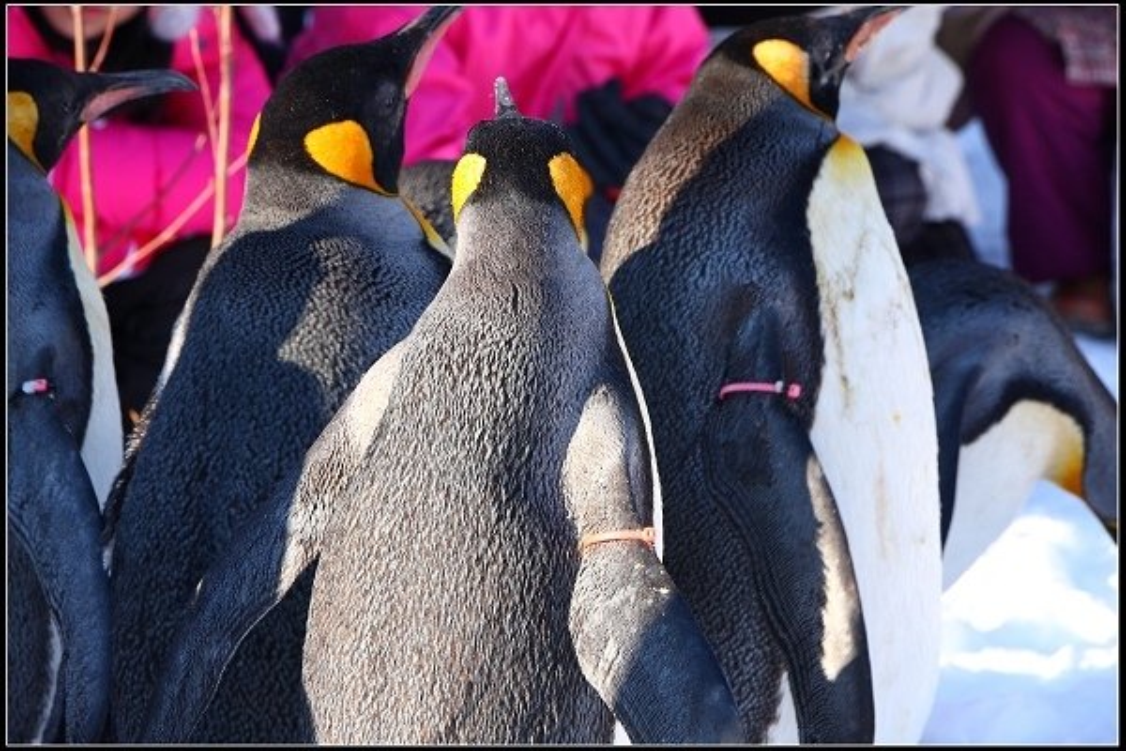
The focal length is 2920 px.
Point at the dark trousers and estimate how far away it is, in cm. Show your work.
Pixel: (1048, 153)
Opposite edges: (1010, 17), (1080, 276)
Apparent size = sqrt((1080 - 1010)^2 + (276 - 17)^2) = 268 px
Physical size: about 39.7 cm
Depth = focal length * physical size / apparent size = 2920 * 39.7 / 268 = 432.6 cm
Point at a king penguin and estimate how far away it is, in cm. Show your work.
Pixel: (59, 413)
Opposite edges: (53, 740), (59, 70)
Apparent size = sqrt((59 - 53)^2 + (740 - 70)^2) = 670 px
Physical size: about 52.8 cm
Depth = focal length * physical size / apparent size = 2920 * 52.8 / 670 = 230.1 cm
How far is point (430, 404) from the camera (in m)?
1.945
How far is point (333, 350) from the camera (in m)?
2.172
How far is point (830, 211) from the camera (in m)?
2.382
